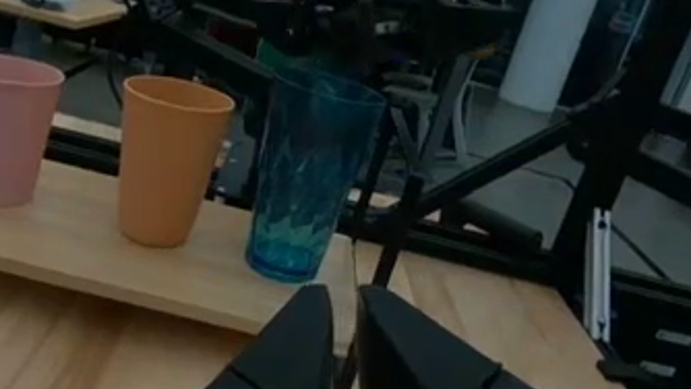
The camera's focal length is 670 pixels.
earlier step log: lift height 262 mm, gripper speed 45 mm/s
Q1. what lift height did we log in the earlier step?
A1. The logged lift height was 262 mm.

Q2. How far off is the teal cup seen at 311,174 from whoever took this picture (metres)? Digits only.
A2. 0.508

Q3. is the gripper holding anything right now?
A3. No, the gripper doesn't appear to be holding anything.

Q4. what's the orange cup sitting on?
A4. It's sitting on a light wooden board.

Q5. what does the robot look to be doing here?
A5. It looks like it's working with the row of cups, perhaps about to pick one up, though the exact task isn't clear.

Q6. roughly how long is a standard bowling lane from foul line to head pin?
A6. About 18.3 m (60 ft)

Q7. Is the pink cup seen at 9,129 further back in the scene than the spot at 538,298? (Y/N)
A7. N.

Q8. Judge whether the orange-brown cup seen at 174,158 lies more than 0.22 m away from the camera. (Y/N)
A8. Y.

